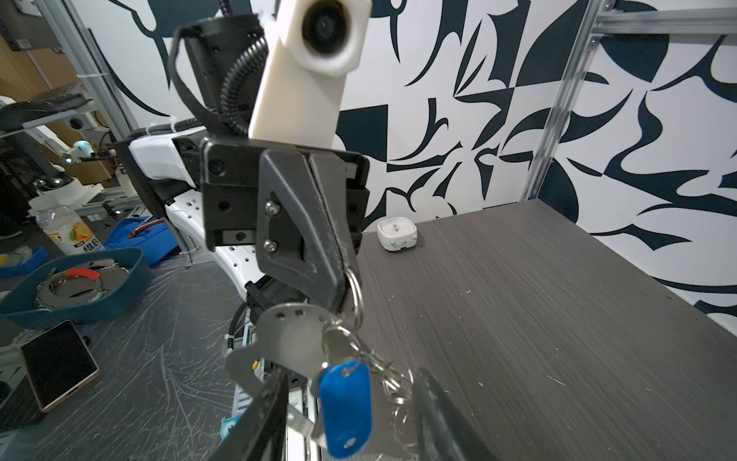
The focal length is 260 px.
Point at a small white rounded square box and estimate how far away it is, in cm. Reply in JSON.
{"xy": [397, 229], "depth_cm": 65.6}
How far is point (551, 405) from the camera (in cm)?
37.8
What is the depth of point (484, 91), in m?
0.63
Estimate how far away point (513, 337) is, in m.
0.46
